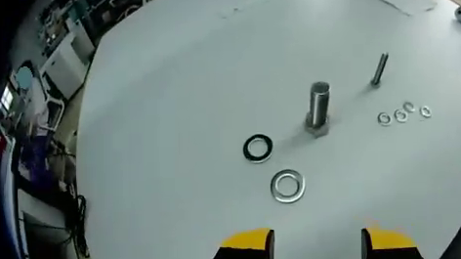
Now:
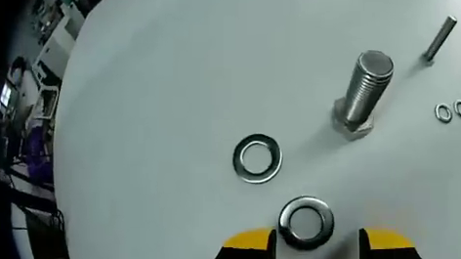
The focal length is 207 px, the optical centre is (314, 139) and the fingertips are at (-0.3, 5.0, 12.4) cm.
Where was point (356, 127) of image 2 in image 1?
[317, 129]
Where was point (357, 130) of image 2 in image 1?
[318, 131]
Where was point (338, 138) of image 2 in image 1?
[308, 136]
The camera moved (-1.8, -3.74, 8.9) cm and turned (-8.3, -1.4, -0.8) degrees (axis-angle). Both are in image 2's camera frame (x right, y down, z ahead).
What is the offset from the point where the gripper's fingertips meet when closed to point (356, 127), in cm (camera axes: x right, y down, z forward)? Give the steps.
In image 1: (317, 129)
Lens distortion: small
Without the rotation = (317, 129) rotated by (8.3, 1.4, 0.8) degrees = (323, 99)
Parallax in x = 323 - 356 = -33 px
Pixels from centre = 323 - 314 = 9 px
Depth = (focal length × move right - pixels from centre × move ahead) / parallax = (207 × (-1.8) - 9 × 8.9) / (-33) = (-372.6 - 80.1) / (-33) = -452.7 / (-33) = 13.7 cm
Right of the camera = (x - centre x) × depth / focal length = (356 - 314) × 13.7 / 207 = 2.8 cm
Down from the camera = (y - centre y) × depth / focal length = (127 - 139) × 13.7 / 207 = -0.8 cm
From the fingertips = (right, down, depth) - fingertips = (2.8, -0.8, 13.7) - (-0.3, 5.0, 12.4) = (3.1, -5.8, 1.3) cm
Would the fingertips close on that exact spot? no
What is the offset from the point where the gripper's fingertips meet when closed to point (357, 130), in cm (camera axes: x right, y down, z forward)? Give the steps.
In image 1: (318, 131)
Lens distortion: small
Without the rotation = (318, 131) rotated by (8.3, 1.4, 0.8) degrees = (324, 101)
Parallax in x = 324 - 357 = -33 px
Pixels from centre = 324 - 314 = 10 px
Depth = (focal length × move right - pixels from centre × move ahead) / parallax = (207 × (-1.8) - 10 × 8.9) / (-33) = (-372.6 - 89) / (-33) = -461.6 / (-33) = 14.0 cm
Right of the camera = (x - centre x) × depth / focal length = (357 - 314) × 14.0 / 207 = 2.9 cm
Down from the camera = (y - centre y) × depth / focal length = (130 - 139) × 14.0 / 207 = -0.6 cm
From the fingertips = (right, down, depth) - fingertips = (2.9, -0.6, 14.0) - (-0.3, 5.0, 12.4) = (3.2, -5.6, 1.6) cm
Would the fingertips close on that exact spot? no
